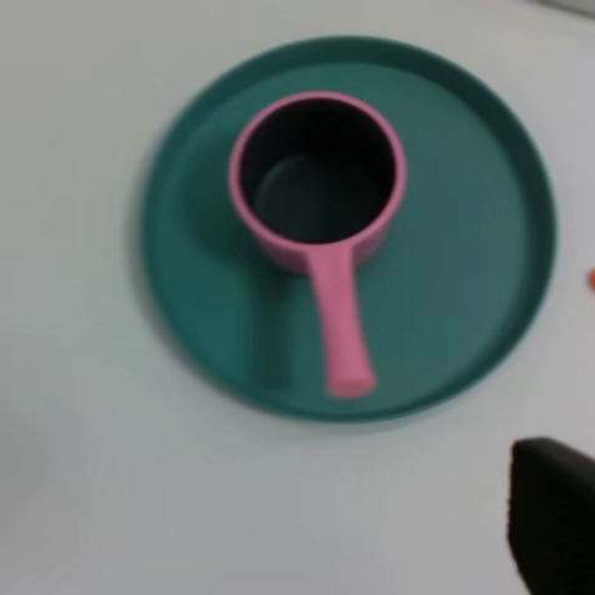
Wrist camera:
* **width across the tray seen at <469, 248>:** 0.23 m
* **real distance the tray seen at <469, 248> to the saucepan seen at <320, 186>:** 0.09 m
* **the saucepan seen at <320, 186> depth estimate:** 0.44 m
